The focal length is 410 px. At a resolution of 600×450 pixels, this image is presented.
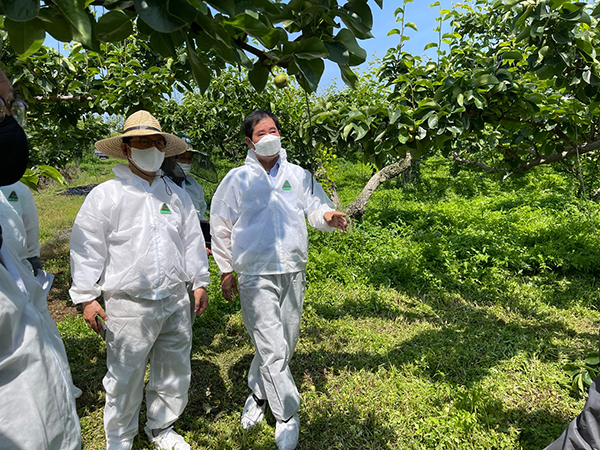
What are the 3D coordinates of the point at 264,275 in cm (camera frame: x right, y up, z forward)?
(-20, -29, 234)

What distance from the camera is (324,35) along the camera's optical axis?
1081mm

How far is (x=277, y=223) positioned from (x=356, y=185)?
32.0 feet

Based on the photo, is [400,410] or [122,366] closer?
[122,366]

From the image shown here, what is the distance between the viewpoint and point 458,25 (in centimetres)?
586

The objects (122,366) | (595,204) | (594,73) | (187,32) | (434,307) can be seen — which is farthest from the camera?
(595,204)

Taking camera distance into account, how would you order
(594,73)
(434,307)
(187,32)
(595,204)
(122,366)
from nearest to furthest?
(187,32)
(122,366)
(594,73)
(434,307)
(595,204)

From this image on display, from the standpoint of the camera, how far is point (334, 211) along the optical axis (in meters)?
2.38

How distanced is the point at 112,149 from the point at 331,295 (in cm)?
268

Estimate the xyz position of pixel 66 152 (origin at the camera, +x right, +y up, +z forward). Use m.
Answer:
(-3.35, 1.04, 5.83)

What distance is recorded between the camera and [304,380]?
9.55 ft

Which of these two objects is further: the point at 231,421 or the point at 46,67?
the point at 46,67

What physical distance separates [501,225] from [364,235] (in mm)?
2053

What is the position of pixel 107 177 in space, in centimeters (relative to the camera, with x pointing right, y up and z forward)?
(-879, 217, 1855)

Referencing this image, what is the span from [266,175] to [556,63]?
176 centimetres

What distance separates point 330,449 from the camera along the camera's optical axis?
2.25m

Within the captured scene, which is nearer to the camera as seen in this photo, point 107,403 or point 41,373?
point 41,373

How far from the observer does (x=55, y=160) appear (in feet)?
18.2

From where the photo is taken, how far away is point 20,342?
1081mm

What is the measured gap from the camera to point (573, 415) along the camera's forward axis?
243 centimetres

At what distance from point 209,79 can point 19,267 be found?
2.84 ft

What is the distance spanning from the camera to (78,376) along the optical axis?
9.80 ft

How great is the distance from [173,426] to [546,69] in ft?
9.95
